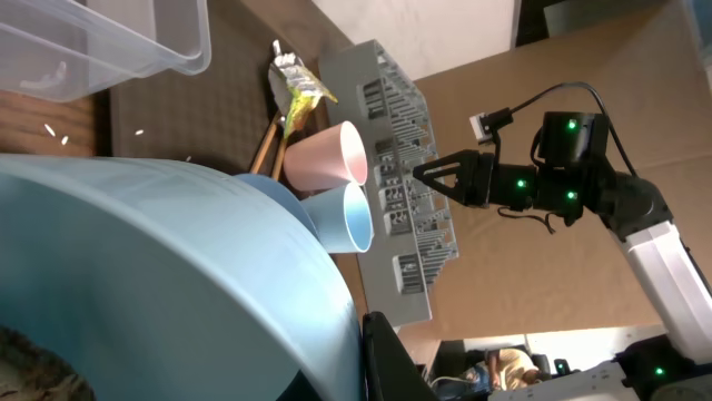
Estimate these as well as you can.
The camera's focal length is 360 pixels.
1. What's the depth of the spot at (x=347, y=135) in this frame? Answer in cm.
Approximately 43.2 centimetres
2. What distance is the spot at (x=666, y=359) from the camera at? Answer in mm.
Approximately 458 millimetres
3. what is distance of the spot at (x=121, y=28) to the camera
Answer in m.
Approximately 0.152 metres
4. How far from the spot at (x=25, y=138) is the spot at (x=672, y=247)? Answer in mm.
Approximately 593 millimetres
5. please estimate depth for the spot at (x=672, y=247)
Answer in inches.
Approximately 16.2 inches
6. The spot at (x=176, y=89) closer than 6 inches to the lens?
No
